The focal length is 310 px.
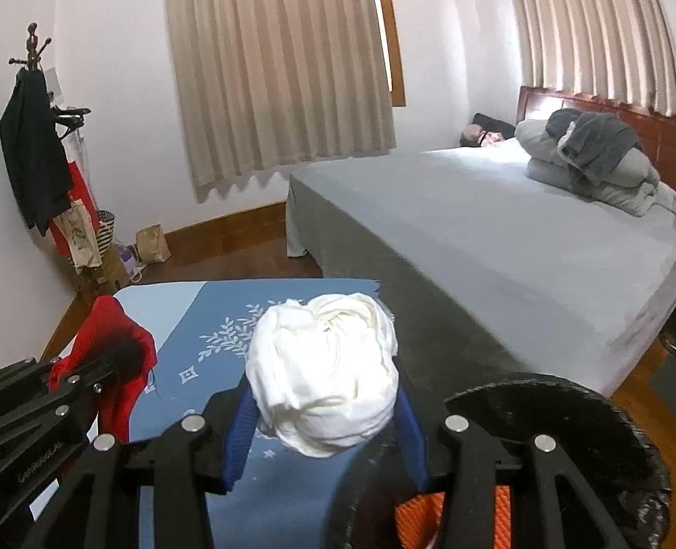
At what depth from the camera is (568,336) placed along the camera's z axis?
1.302ft

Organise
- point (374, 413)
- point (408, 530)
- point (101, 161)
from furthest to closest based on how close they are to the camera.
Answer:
1. point (101, 161)
2. point (408, 530)
3. point (374, 413)

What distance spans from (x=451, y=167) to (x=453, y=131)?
1436 mm

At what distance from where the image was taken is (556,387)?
25.7 cm

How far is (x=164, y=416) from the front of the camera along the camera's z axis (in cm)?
30.6

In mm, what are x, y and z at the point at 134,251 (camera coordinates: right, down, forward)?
(-1492, -190, 1917)

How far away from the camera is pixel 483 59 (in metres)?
2.22

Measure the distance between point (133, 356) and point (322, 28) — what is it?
2.36 m

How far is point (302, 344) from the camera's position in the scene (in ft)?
0.32

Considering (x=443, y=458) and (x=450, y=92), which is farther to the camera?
(x=450, y=92)

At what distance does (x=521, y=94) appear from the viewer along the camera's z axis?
6.479 feet

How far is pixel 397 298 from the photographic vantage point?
81.1 cm

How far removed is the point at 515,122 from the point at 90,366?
10.030 feet

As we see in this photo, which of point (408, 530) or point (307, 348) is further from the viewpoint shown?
point (408, 530)

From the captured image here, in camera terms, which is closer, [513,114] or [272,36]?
[272,36]

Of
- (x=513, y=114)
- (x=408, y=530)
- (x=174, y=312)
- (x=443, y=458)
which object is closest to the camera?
(x=443, y=458)

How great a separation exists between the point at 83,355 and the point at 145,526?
0.22 meters

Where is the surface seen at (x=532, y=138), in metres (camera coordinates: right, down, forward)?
(0.968, -0.687, 1.205)

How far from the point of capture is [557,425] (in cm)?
25.5

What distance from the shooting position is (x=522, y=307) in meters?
0.48

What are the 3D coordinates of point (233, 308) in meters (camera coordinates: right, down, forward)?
(-0.173, 0.056, 0.491)

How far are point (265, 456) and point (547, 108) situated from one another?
9.218ft

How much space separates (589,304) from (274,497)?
0.59 metres
